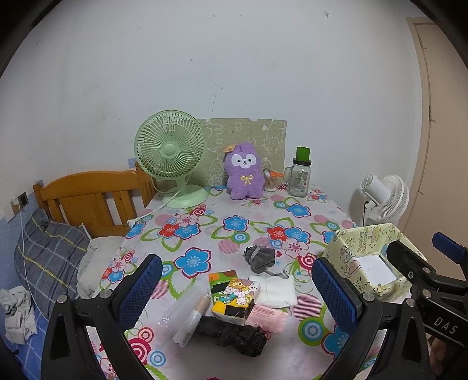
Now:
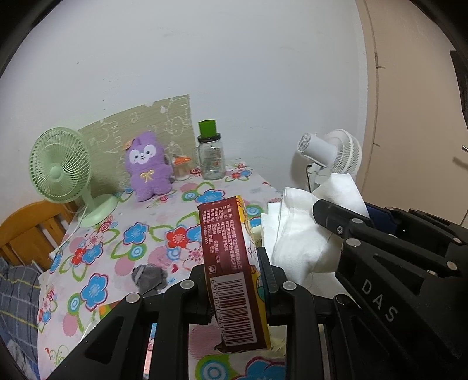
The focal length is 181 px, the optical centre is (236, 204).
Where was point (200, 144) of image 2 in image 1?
[294, 165]
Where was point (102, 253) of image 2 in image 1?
[200, 232]
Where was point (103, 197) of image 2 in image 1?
[193, 187]
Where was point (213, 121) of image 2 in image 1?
[308, 150]
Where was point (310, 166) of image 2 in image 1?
[367, 202]
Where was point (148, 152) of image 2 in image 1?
[249, 160]
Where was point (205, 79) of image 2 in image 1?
[301, 112]
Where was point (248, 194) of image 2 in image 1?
[327, 214]
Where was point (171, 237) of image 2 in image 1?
[272, 232]
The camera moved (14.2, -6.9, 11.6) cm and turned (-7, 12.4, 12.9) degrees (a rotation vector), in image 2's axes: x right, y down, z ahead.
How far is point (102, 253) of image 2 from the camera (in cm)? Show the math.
Match in image 1: (200, 232)
Lens distortion: too large to triangulate
Estimated depth ≈ 33.7 cm
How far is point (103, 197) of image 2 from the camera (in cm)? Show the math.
Match in image 1: (193, 187)
Lens distortion: too large to triangulate
Estimated depth ≈ 51.3 cm
